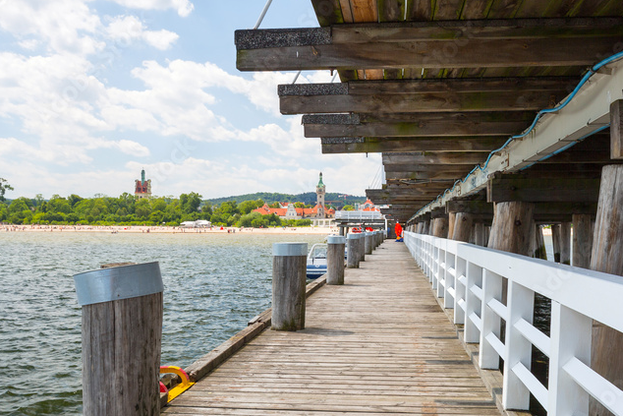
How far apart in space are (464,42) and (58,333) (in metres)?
13.5

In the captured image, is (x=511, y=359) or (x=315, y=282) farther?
(x=315, y=282)

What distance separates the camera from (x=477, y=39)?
4473 millimetres

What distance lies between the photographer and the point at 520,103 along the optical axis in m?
6.30

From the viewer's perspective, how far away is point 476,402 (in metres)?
4.08

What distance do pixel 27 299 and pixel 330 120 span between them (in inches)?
738

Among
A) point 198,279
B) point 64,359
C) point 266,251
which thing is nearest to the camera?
point 64,359

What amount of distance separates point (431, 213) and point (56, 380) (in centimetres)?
2247

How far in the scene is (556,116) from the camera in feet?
19.5

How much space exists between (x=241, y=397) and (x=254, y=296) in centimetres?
1853

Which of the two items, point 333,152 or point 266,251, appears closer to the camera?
point 333,152

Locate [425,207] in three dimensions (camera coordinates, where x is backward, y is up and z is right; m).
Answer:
(-28.64, 0.03, 6.00)

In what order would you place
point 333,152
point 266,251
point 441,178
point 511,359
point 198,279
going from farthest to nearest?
1. point 266,251
2. point 198,279
3. point 441,178
4. point 333,152
5. point 511,359

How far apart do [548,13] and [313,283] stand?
28.3 ft

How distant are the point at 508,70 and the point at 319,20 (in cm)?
238

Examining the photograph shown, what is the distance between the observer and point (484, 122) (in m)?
7.53

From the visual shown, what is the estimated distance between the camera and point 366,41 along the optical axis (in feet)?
14.9

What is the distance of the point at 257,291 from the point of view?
24.5 m

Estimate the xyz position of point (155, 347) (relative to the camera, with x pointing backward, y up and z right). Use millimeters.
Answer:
(-2852, -710, -783)

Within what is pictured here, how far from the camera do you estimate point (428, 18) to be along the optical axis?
171 inches

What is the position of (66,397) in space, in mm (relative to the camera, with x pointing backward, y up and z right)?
(-8899, -2984, -3822)

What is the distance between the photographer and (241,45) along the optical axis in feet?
15.9
